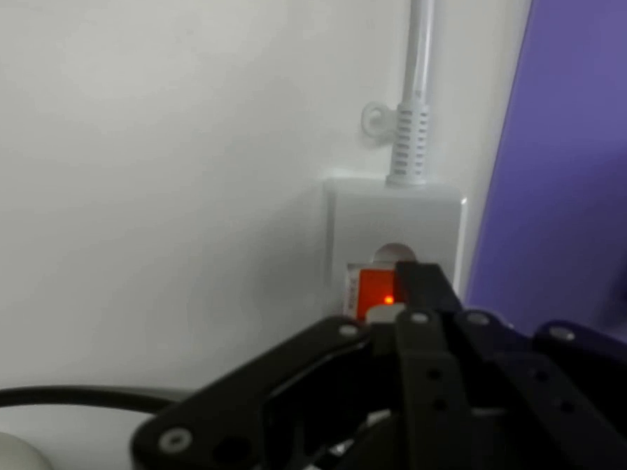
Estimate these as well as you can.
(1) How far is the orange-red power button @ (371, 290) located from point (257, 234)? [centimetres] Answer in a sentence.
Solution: Measured in 3D, the distance from the orange-red power button @ (371, 290) to point (257, 234) is 5.9cm.
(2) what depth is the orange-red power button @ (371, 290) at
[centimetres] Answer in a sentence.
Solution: The z-distance from the camera to the orange-red power button @ (371, 290) is 18.3cm.
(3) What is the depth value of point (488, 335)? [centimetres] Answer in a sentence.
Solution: From where the picture was taken, point (488, 335) is about 12.0cm away.
